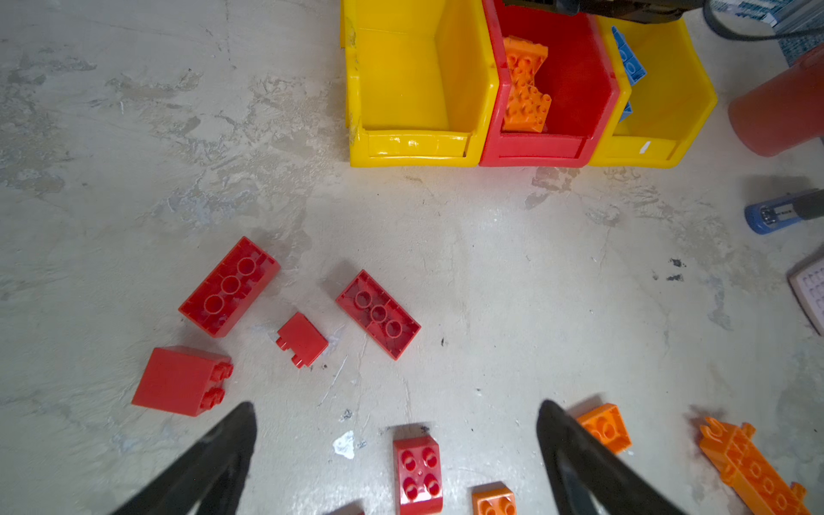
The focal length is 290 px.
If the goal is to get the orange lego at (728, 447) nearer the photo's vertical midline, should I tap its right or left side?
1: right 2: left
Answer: 1
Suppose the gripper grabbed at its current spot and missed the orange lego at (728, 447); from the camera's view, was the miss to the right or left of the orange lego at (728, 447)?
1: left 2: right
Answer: 1
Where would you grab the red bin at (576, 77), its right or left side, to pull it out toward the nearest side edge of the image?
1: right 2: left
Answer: 1
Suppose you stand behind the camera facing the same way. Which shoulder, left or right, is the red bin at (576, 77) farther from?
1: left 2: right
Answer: 1
